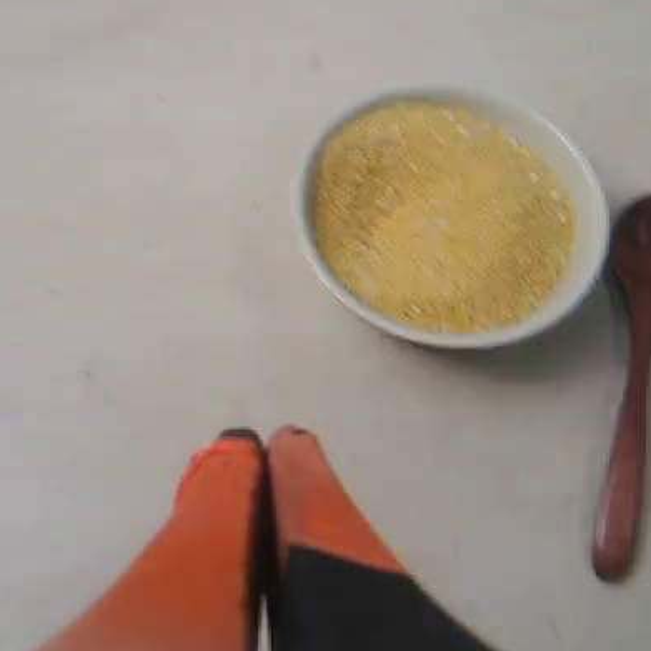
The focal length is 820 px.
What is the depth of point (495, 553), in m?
0.320
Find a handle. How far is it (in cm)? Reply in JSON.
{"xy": [616, 531], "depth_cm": 31.5}
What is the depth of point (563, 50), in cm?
43.5
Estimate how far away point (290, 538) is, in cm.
8.7
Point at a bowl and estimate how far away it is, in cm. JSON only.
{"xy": [516, 119], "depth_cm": 35.2}
